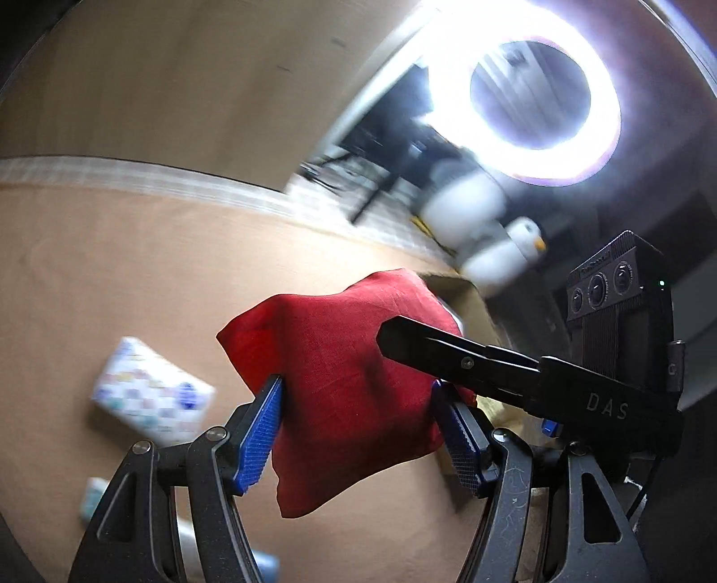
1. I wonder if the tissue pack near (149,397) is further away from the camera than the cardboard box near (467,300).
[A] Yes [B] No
B
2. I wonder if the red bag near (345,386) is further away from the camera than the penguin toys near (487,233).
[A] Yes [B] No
B
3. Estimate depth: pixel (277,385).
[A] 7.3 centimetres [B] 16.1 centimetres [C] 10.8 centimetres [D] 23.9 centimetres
C
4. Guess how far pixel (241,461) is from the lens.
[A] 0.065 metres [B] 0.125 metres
A
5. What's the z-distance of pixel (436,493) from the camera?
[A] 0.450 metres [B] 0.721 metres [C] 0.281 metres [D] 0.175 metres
C
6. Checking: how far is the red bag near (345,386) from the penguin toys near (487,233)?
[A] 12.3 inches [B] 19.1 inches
B
